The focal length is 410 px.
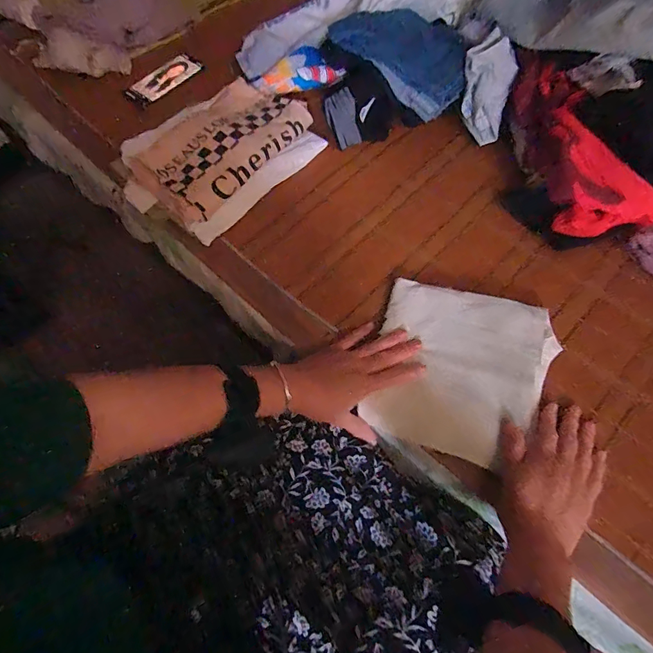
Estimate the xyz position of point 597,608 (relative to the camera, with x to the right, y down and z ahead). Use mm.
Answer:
(264, 275, 405)

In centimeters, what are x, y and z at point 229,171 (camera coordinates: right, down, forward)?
(-15.0, -23.8, 61.8)

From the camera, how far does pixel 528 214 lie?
2.003 ft

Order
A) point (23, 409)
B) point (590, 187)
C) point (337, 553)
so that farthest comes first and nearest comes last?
1. point (590, 187)
2. point (337, 553)
3. point (23, 409)

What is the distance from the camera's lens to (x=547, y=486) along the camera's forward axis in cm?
41.8

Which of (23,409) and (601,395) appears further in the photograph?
(601,395)

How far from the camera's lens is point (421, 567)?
1.391 feet

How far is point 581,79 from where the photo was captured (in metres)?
0.583

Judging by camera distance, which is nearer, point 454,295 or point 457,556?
point 457,556

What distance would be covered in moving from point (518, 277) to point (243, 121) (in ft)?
1.631

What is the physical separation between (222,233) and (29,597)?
478 mm

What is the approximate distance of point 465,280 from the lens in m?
0.592

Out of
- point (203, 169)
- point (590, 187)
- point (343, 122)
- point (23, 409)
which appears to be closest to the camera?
point (23, 409)

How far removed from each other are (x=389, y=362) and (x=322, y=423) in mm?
111

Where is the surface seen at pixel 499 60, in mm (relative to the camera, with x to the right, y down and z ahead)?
(267, -413, 629)

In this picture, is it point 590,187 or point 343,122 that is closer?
point 590,187

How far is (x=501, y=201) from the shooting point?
24.89 inches

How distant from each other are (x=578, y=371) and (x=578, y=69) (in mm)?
432

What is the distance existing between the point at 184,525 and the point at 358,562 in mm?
190

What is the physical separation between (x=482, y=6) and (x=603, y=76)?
0.244 m

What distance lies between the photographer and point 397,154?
0.697 m

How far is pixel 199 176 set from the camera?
61.4 centimetres

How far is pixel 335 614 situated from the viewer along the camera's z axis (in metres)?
0.410
